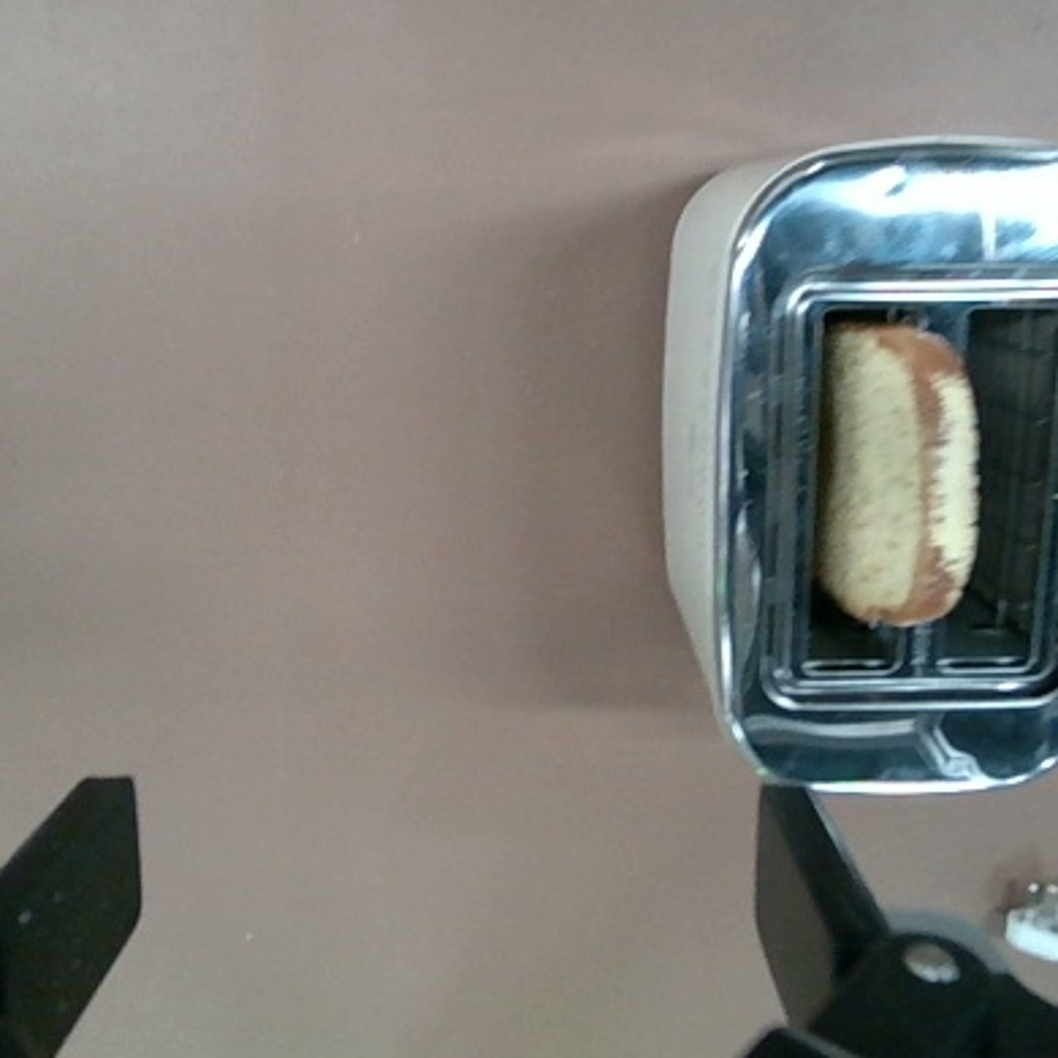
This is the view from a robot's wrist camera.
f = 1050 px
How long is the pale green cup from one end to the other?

not in the image

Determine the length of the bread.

around 0.105m

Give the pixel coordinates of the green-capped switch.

no green-capped switch in view

